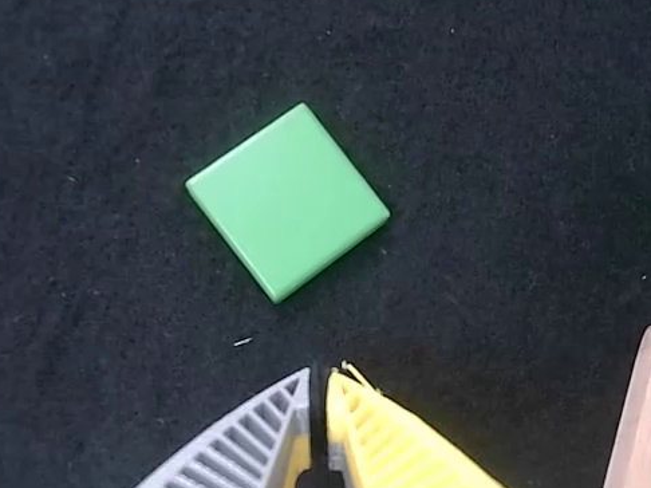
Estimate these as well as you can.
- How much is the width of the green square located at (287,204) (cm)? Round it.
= 4
